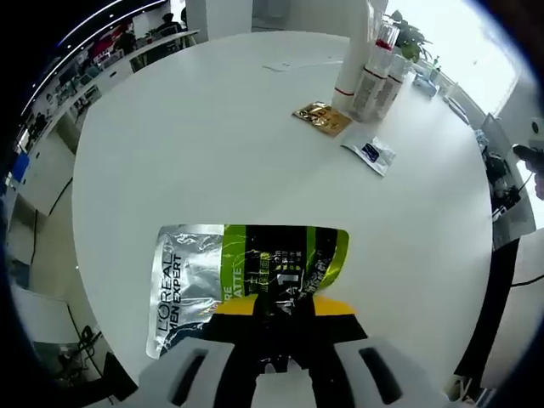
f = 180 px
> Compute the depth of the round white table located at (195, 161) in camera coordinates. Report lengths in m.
0.170 m
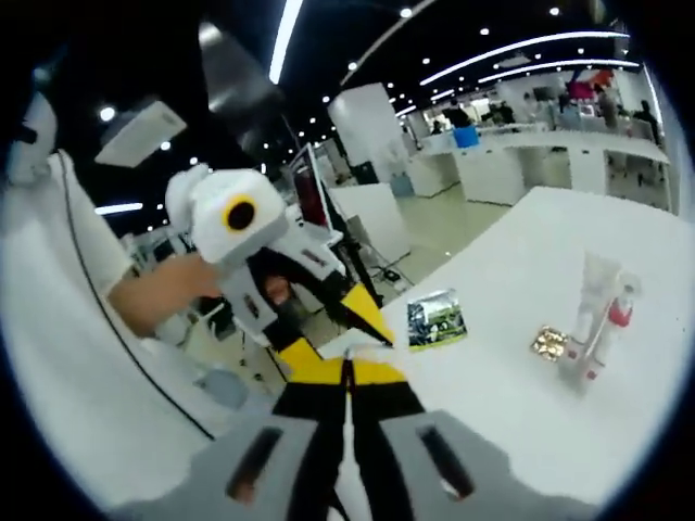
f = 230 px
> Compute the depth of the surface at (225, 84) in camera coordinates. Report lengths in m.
0.411 m
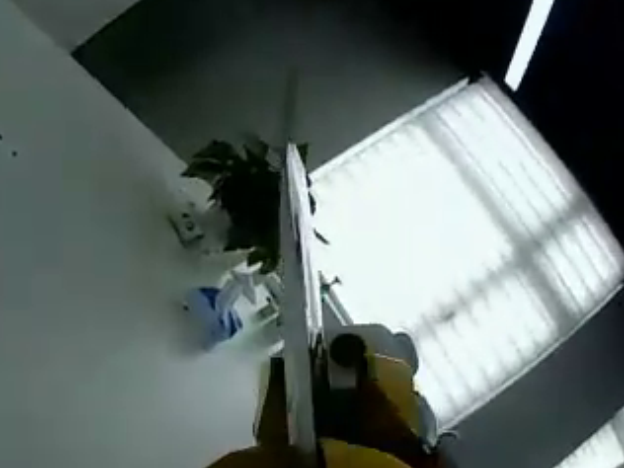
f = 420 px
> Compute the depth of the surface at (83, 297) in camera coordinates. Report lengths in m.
0.451 m
